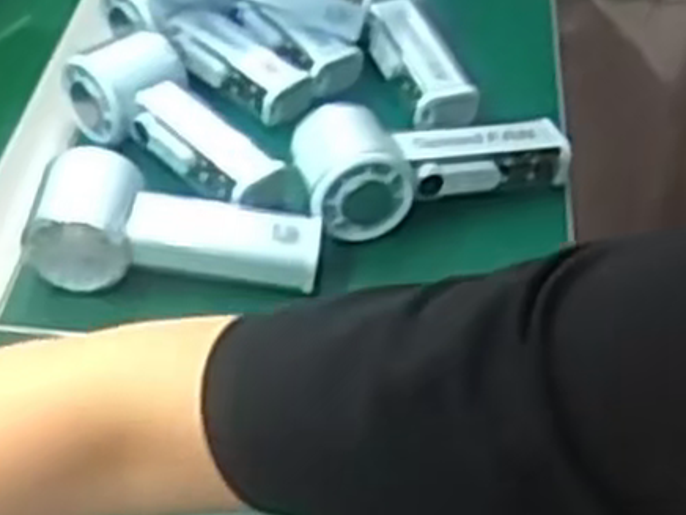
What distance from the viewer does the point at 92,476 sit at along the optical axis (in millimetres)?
401

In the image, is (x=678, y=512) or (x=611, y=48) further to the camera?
(x=611, y=48)

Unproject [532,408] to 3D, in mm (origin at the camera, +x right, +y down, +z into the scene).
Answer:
(48, 38, 324)

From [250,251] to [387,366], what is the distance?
310 millimetres

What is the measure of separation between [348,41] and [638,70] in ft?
1.230

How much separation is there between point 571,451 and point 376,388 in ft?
0.177

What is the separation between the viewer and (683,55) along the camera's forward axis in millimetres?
1089

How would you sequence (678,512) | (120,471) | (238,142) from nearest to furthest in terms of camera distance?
(678,512) → (120,471) → (238,142)

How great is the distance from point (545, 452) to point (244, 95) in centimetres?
49.6

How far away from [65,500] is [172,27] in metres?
0.454

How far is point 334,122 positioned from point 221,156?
71 millimetres

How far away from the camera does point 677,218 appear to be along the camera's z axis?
1227 millimetres

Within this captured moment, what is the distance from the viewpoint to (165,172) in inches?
28.25

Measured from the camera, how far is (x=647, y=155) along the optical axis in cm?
116.4

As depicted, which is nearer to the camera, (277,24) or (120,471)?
(120,471)

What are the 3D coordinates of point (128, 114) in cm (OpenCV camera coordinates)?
(-12.8, -8.5, 73.0)

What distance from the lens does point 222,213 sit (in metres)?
0.653

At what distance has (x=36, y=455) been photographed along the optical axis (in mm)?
395

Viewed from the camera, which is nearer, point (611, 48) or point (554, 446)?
point (554, 446)

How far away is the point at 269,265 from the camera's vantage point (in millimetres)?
651

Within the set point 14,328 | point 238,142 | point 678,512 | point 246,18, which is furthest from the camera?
point 246,18

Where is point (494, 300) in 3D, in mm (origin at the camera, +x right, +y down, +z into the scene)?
(40, 11, 337)

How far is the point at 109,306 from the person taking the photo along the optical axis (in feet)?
2.168
